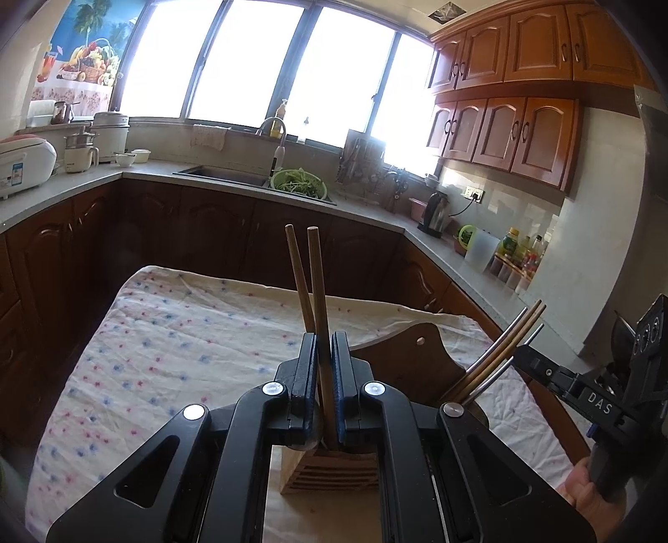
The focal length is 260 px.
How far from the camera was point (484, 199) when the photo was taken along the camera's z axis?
1.317 metres

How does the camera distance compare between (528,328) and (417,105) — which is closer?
(528,328)

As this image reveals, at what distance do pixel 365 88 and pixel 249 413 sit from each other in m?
1.986

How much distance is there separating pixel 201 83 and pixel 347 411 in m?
2.048

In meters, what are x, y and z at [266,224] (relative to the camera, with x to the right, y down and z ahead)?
(-0.244, -0.220, 1.115)

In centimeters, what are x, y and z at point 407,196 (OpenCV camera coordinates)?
(56.4, -51.0, 157.1)

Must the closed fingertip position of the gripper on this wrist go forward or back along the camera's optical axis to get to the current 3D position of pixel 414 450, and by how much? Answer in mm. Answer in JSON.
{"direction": "back", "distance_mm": 81}

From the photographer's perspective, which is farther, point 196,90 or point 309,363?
point 196,90

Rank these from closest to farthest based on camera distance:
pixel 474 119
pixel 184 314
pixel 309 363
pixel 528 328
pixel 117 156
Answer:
1. pixel 309 363
2. pixel 528 328
3. pixel 184 314
4. pixel 117 156
5. pixel 474 119

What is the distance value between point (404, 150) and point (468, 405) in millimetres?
1909

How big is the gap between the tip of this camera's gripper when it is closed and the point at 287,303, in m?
0.317

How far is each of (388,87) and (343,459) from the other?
6.745 feet

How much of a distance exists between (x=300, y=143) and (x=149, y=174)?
92.6cm

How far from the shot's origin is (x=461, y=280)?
767 millimetres

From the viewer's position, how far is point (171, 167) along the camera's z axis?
1127mm

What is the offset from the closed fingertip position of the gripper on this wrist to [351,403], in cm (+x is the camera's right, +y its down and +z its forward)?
(1.0, 0.5, -5.9)

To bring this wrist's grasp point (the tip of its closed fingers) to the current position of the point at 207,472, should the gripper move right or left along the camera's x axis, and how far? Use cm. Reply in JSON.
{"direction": "left", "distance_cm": 3.1}

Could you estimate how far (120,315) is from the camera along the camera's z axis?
0.975 feet

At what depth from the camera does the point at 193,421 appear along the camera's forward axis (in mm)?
58

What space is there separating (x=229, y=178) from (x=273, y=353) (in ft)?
3.979

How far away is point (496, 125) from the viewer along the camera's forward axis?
904 mm

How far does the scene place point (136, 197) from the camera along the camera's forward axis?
947 millimetres

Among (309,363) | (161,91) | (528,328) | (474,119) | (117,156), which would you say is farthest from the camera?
(161,91)

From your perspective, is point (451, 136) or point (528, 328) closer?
point (528, 328)

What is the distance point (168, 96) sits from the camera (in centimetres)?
128.2

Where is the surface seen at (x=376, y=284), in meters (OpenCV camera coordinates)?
(0.288, 0.055, 1.324)

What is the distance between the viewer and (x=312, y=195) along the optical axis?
1287mm
